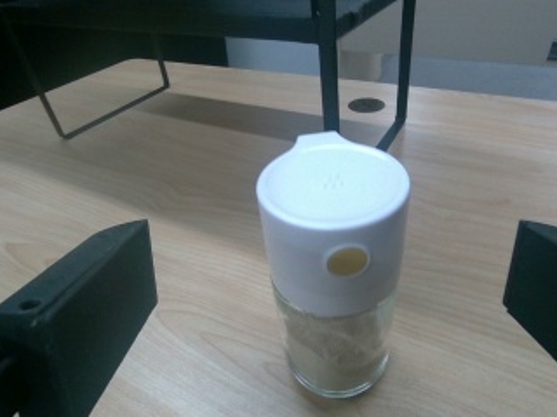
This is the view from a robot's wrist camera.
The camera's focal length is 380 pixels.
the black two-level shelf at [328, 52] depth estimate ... 26.9cm
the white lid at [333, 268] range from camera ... 15.3cm
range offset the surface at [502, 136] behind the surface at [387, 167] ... 28.6cm
